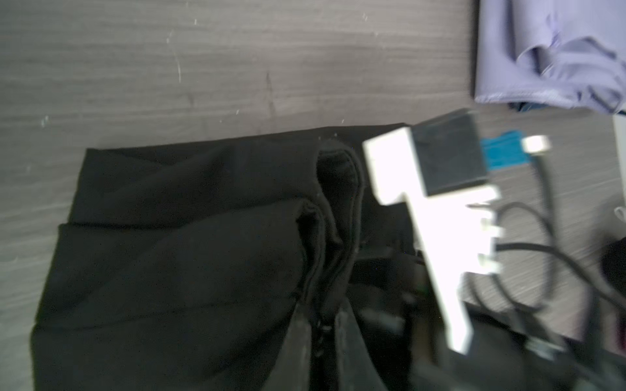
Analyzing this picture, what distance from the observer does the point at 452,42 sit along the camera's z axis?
0.768ft

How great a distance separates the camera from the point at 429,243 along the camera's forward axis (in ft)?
0.301

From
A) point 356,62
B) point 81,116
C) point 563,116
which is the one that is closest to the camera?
point 81,116

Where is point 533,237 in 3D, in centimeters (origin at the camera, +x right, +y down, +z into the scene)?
(25.3, 5.6, 25.9)

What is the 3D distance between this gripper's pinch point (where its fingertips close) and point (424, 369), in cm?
4.4

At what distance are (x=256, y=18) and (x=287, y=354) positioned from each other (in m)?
0.207

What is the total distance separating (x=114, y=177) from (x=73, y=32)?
0.089 m

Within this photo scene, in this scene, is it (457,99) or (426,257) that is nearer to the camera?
(426,257)

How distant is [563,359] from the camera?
94 mm

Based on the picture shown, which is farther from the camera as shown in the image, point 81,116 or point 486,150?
point 81,116

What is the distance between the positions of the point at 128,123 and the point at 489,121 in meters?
0.335

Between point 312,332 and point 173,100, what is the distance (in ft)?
0.542

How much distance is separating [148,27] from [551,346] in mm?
286

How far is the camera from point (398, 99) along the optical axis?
8.31 inches

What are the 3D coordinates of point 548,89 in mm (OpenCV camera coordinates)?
(230, -92, 220)

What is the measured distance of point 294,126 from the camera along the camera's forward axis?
180 mm

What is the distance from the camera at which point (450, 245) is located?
94 mm

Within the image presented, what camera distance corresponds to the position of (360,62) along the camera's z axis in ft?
0.656

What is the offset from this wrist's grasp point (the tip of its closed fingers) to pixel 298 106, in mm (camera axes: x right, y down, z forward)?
(-17, -114, 87)

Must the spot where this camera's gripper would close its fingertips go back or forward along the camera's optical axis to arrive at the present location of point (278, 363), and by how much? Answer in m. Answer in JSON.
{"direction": "back", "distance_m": 0.033}

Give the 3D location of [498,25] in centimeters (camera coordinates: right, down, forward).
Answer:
(17.8, -15.1, 21.8)

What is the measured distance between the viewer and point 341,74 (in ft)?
0.637

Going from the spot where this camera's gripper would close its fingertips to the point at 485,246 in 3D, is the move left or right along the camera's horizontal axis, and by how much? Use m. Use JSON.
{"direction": "right", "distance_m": 0.075}

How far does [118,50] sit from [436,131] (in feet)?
0.662

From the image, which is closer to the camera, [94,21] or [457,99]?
[94,21]

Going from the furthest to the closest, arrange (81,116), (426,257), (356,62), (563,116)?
(563,116), (356,62), (81,116), (426,257)

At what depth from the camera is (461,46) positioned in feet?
0.780
